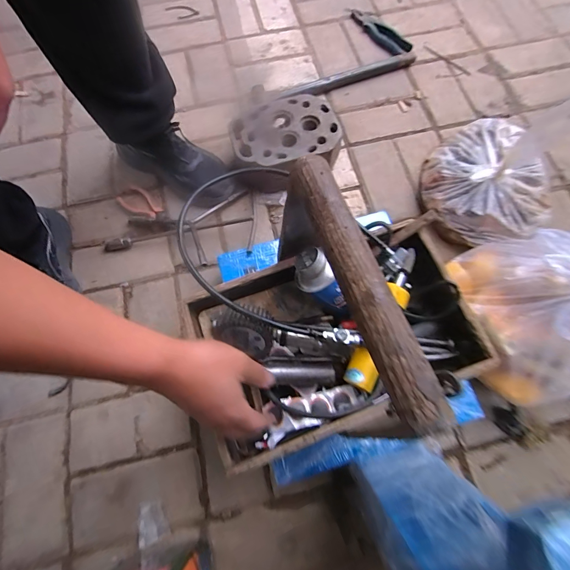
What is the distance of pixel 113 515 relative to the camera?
494mm

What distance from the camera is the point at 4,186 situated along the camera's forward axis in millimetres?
515

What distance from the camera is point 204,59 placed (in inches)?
32.27

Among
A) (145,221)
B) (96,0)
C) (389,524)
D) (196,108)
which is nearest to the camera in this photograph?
(389,524)

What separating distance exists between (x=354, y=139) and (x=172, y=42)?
53.7 centimetres

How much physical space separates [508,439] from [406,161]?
21.21 inches

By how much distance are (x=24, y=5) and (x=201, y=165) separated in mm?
303

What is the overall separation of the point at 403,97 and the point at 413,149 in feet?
0.456

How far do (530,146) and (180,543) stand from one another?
90.9 cm

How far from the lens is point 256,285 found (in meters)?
0.516

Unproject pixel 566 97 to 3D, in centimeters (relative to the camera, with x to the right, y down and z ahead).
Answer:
(61.6, -40.9, 74.2)

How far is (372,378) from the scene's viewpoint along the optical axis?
410 mm

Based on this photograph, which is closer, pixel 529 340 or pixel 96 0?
pixel 96 0

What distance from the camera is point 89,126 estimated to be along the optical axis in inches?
29.50

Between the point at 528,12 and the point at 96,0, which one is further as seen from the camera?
the point at 528,12

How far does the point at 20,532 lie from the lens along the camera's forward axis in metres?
0.490

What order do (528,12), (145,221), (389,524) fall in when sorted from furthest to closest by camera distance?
1. (528,12)
2. (145,221)
3. (389,524)

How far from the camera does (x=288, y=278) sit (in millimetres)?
518

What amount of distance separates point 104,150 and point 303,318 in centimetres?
58.6

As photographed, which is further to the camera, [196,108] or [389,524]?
[196,108]

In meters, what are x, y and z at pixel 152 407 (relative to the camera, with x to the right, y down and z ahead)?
(-0.213, 0.197, 0.547)

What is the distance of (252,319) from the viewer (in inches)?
15.74

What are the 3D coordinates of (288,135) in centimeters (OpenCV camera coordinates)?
(0.7, -28.6, 65.0)
